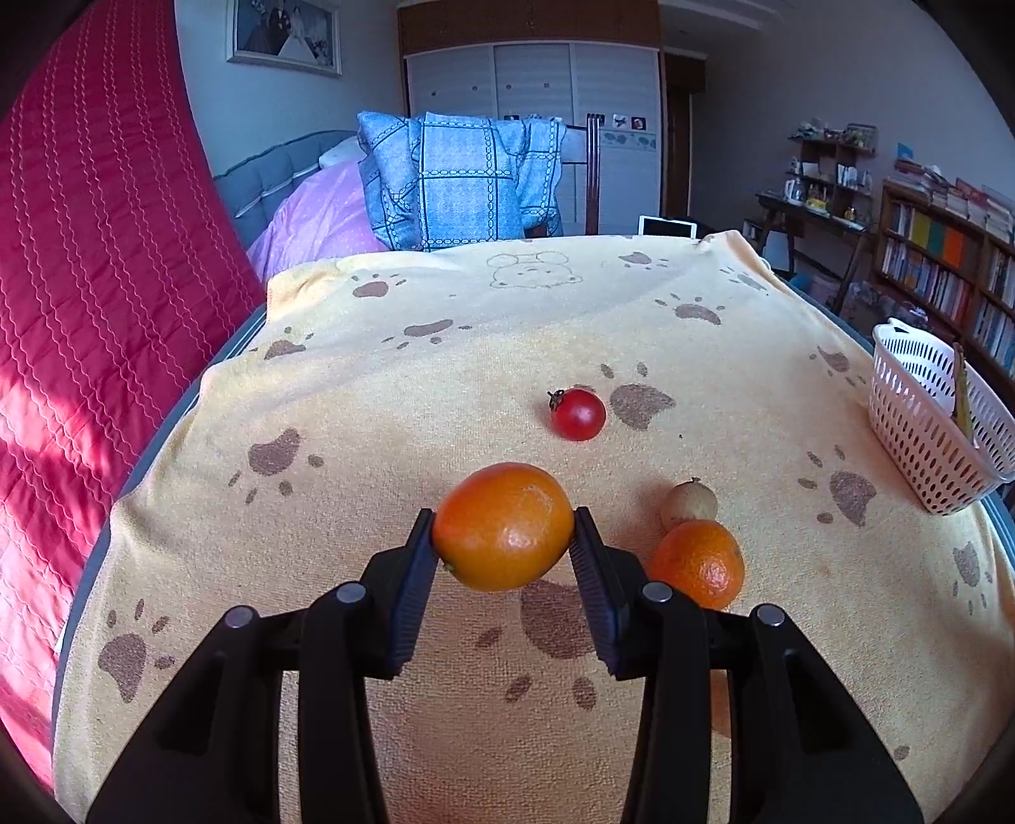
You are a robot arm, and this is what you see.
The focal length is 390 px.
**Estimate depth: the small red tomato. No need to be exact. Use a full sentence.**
Along the camera's viewing axis, the small red tomato is 0.21 m out.

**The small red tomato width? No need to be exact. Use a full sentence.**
A gripper closing on the small red tomato needs an opening of about 0.03 m.

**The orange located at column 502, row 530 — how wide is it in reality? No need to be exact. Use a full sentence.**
The orange located at column 502, row 530 is roughly 0.04 m across.

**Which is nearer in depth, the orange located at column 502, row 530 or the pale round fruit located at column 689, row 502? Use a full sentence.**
For the orange located at column 502, row 530 versus the pale round fruit located at column 689, row 502, closer to the camera is the orange.

